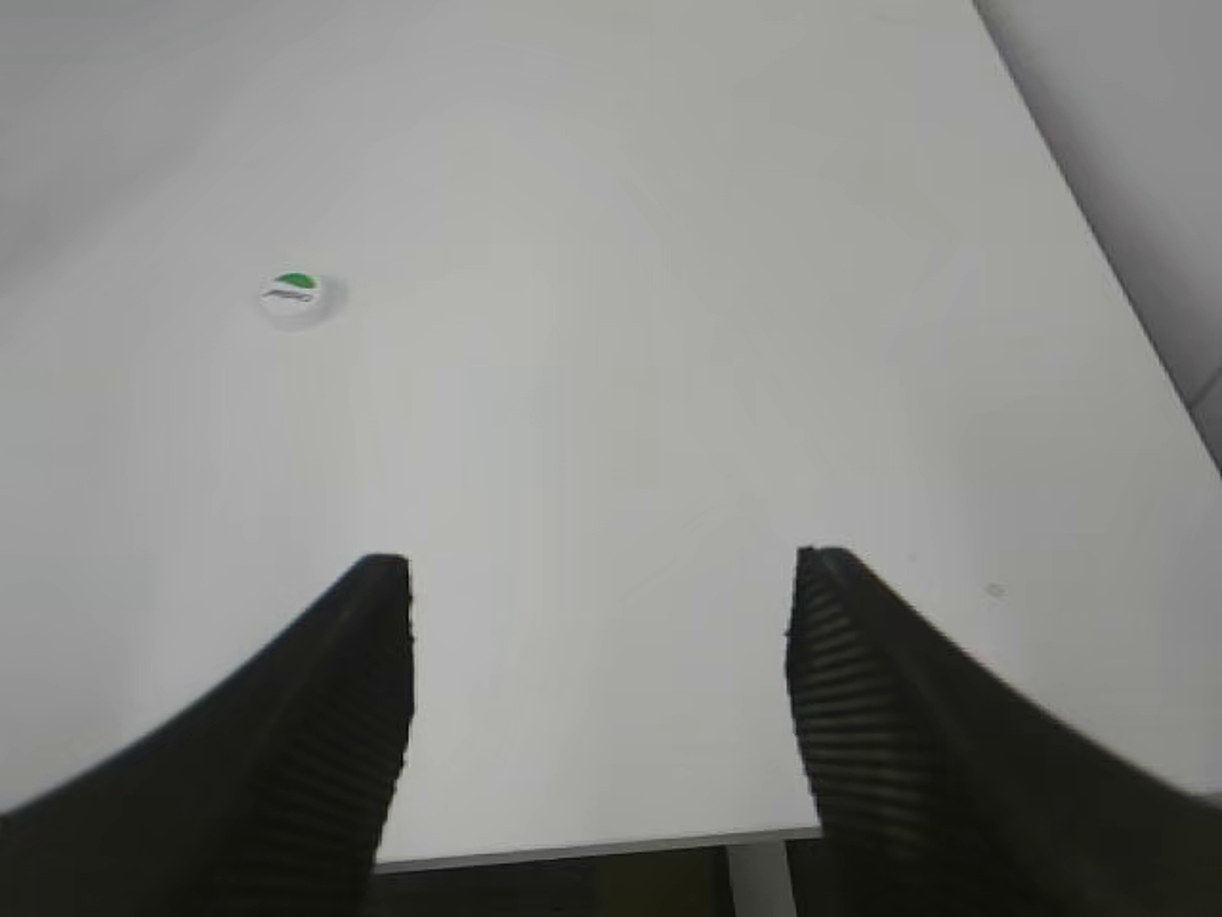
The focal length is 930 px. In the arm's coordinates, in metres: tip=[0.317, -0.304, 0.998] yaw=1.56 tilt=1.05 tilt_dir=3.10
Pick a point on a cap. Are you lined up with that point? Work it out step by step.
Cap: pixel (293, 298)
Going straight down, the gripper lands at: (555, 914)
Gap right in the image ~ -0.135 m
Gap up in the image ~ 0.276 m
Image right, in the arm's axes = (cos(yaw), sin(yaw)) = (cos(1.56), sin(1.56)) = (0.011, 1.000)
Image up, in the arm's axes = (-sin(yaw), cos(yaw)) = (-1.000, 0.011)
Move = gap right * image right + gap up * image up = -0.135 * (0.011, 1.000) + 0.276 * (-1.000, 0.011) = (-0.277, -0.132) m
Target = tip + move = (0.317, -0.304) + (-0.277, -0.132) = (0.040, -0.436) m
Distance to move = sqrt((-0.277)**2 + (-0.132)**2) = 0.307 m
Lined up (within 0.02 m)? 0.307 >= 0.02, so no
